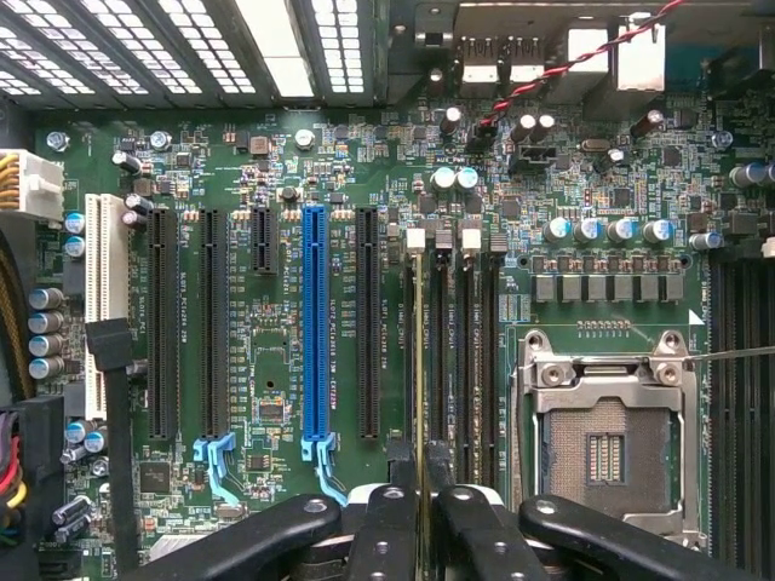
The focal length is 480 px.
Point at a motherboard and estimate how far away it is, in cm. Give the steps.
Location: (340, 285)
Edge pixels: (60, 347), (709, 318)
Apparent size = √((709 − 60)² + (347 − 318)²) = 650 px
Actual size ≈ 26.4 cm
Depth = focal length × actual size ÷ apparent size = 480 × 26.4 ÷ 650 = 19.5 cm
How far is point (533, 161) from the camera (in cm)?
18.1
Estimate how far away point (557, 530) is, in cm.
9.3
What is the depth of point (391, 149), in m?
0.194
